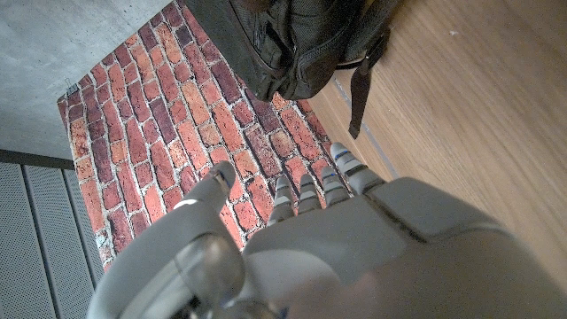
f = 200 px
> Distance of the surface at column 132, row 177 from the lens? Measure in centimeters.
71.2cm.
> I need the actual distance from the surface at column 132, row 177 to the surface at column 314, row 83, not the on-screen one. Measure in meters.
0.737m.
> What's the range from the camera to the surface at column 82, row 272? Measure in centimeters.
118.1cm.
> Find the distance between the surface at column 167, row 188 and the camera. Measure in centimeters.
68.5cm.
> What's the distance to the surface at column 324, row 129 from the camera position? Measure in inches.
25.1in.
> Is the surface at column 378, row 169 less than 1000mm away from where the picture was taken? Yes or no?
Yes.
